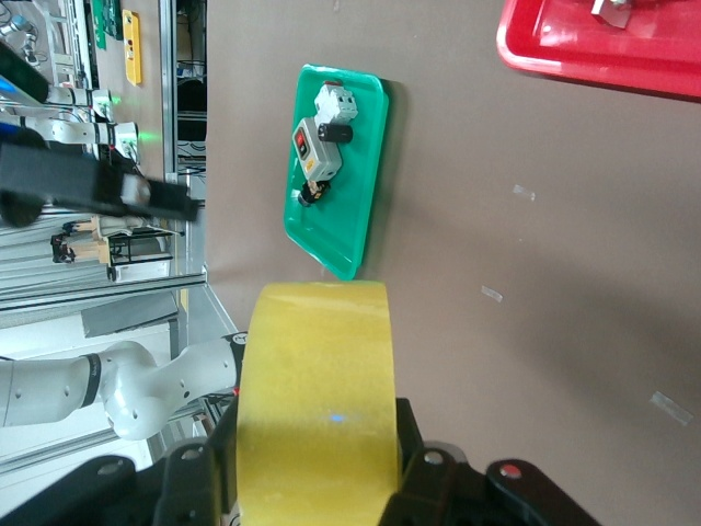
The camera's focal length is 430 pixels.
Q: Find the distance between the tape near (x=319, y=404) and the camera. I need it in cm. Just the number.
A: 13.3
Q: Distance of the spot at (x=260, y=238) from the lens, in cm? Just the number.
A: 110.4
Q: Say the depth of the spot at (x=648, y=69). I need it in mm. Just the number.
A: 348
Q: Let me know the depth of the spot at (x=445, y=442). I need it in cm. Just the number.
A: 61.9
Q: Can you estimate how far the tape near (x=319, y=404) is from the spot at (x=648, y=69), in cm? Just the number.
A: 39.2
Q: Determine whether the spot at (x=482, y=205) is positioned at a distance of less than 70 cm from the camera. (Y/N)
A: Y
